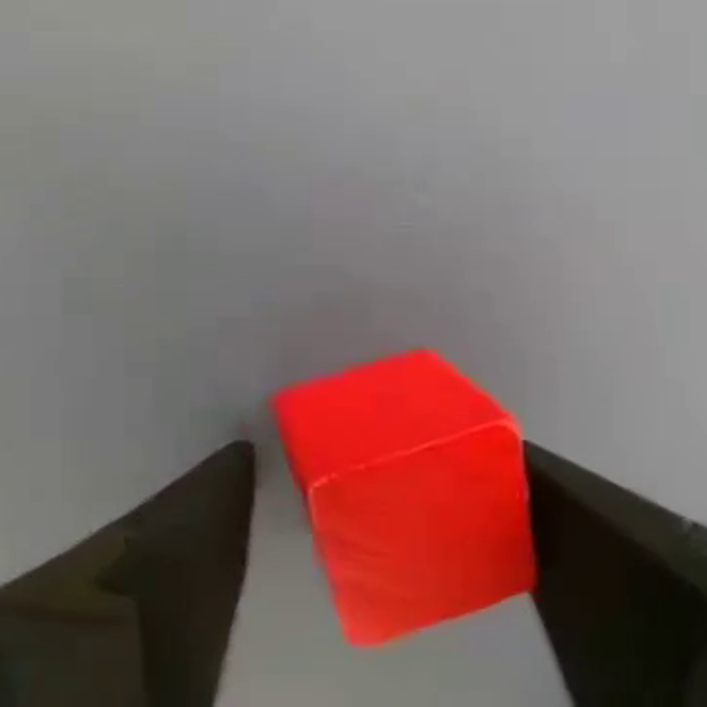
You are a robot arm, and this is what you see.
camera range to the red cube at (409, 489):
3.1 inches.
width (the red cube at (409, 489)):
1.1 inches.
